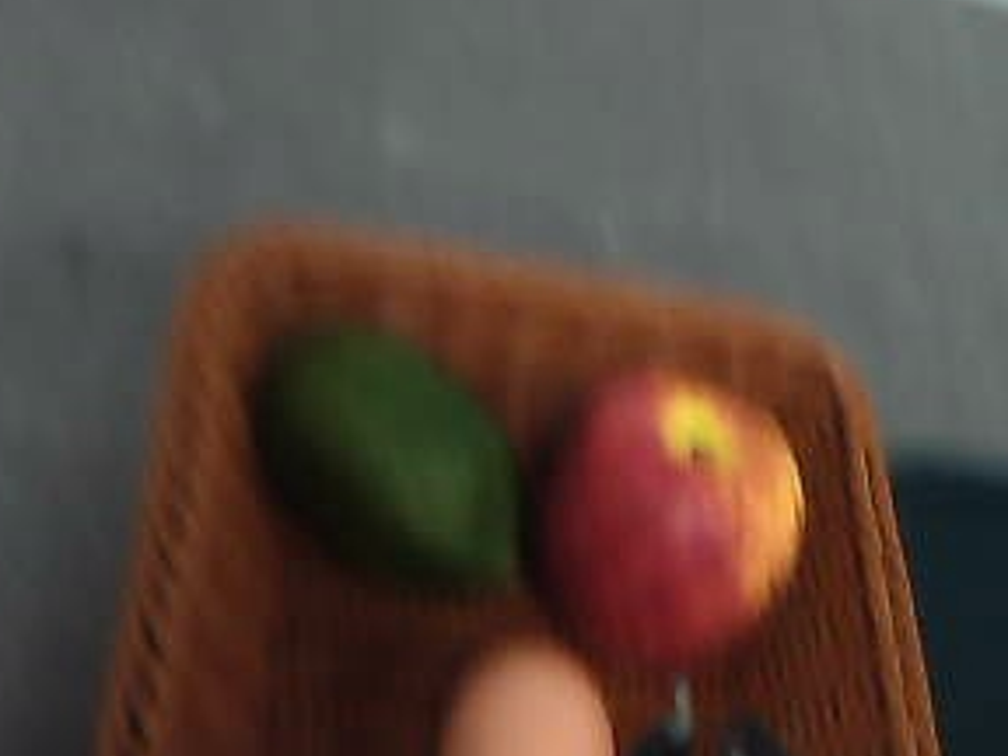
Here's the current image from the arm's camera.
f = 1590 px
> In a left-to-right mirrored copy of this picture, which half holds the red apple at 670,495: right or left?
1) right
2) left
2
> With a horizontal ruler's zero at the left edge of the photo, which has the smaller reading, the green avocado-like fruit at 383,453 or the red apple at 670,495?
1) the green avocado-like fruit
2) the red apple
1
> Cropping away the lower part of the picture bit by bit, which of the green avocado-like fruit at 383,453 or the egg at 523,733 is the last to remain?
1) the egg
2) the green avocado-like fruit
2
